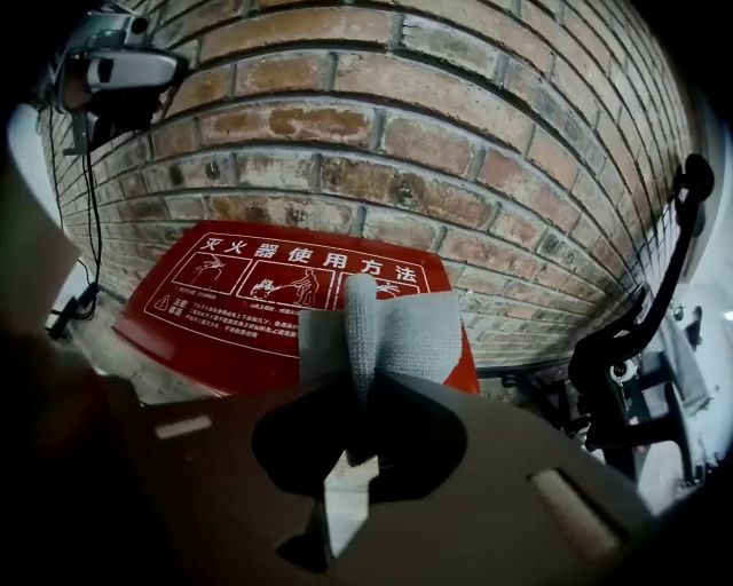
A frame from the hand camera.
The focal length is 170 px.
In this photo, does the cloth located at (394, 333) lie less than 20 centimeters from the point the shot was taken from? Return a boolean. true
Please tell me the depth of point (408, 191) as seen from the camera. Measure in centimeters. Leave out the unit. 19.8
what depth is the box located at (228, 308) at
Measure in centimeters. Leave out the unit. 12.3
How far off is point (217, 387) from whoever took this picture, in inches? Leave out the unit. 3.4
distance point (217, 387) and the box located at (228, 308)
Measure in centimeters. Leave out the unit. 6.4
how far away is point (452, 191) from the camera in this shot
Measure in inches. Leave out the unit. 7.5
